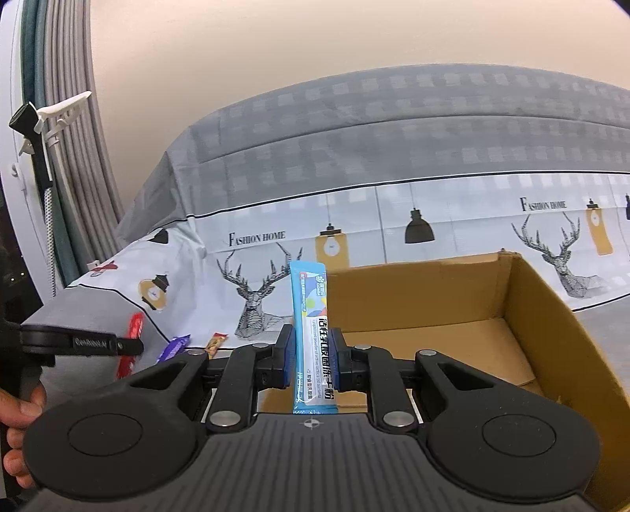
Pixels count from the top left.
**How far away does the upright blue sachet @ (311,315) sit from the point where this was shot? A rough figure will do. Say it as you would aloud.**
fifteen centimetres

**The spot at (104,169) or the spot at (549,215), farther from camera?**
the spot at (104,169)

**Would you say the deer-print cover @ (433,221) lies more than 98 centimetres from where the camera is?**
no

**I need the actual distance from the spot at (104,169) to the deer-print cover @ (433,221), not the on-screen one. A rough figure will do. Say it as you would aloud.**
one hundred seven centimetres

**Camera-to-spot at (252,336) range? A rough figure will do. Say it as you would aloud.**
forty-nine centimetres

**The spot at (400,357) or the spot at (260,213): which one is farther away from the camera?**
the spot at (260,213)

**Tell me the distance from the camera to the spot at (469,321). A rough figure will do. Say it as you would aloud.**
thirty-seven centimetres

